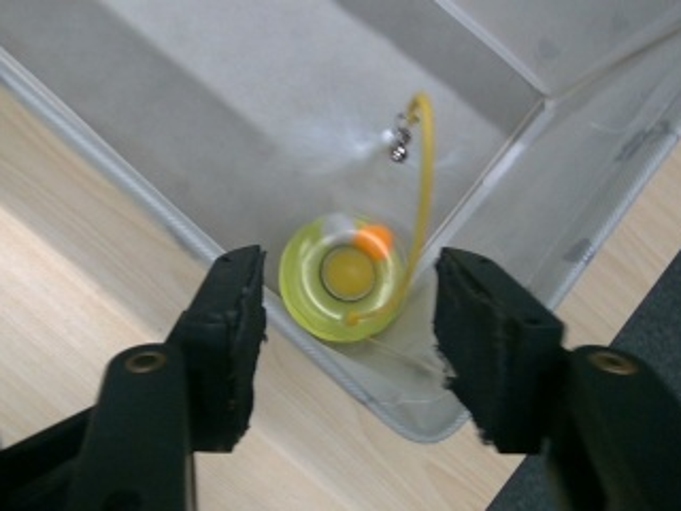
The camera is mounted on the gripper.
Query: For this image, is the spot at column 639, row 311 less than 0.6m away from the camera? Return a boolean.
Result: False
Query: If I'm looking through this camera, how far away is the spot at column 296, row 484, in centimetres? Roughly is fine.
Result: 35cm
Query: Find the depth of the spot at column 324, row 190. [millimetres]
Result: 361mm
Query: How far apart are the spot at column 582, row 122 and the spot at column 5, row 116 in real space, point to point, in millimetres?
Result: 414mm
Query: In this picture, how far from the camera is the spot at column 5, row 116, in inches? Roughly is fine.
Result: 14in
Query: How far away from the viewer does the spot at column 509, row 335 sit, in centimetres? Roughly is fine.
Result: 8cm
